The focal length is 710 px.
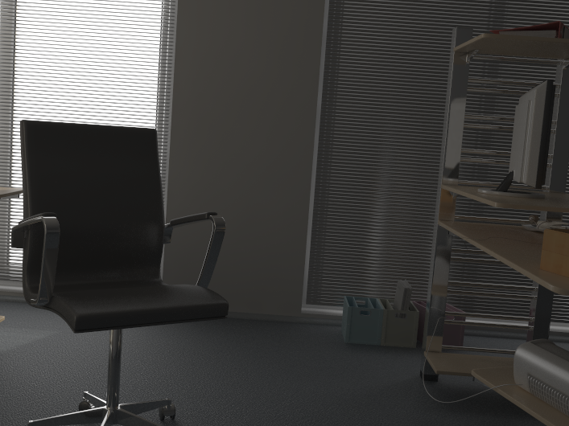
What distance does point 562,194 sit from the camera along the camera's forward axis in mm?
3039

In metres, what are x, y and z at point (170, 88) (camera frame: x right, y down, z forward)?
(-0.65, -0.72, 4.07)

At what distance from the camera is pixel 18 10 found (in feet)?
13.3

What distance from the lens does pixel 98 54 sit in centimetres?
398

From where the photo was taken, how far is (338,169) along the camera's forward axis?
405cm

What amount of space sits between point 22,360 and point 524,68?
3001 mm

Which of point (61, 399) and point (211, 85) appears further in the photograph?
point (211, 85)

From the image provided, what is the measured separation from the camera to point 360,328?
3.72 meters

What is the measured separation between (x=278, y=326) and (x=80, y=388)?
136 centimetres

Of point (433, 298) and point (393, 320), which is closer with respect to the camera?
point (433, 298)

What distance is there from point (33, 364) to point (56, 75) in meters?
1.80

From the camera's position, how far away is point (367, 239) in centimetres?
409

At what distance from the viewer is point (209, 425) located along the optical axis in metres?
2.57

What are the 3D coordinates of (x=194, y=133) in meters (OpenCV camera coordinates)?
(-0.50, -0.44, 3.96)

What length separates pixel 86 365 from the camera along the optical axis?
10.1 ft

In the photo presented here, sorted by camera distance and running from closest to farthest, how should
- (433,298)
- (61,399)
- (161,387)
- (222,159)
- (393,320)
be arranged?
(61,399)
(161,387)
(433,298)
(393,320)
(222,159)

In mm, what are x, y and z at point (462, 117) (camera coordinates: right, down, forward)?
(769, -413, 3099)

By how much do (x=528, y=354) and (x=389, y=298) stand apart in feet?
6.00

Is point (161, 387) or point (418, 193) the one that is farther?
point (418, 193)

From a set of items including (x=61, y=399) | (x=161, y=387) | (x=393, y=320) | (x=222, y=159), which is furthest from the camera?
(x=222, y=159)

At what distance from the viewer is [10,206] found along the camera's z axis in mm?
4079

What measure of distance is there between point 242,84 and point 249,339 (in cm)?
138

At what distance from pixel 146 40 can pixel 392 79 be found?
1.39 metres
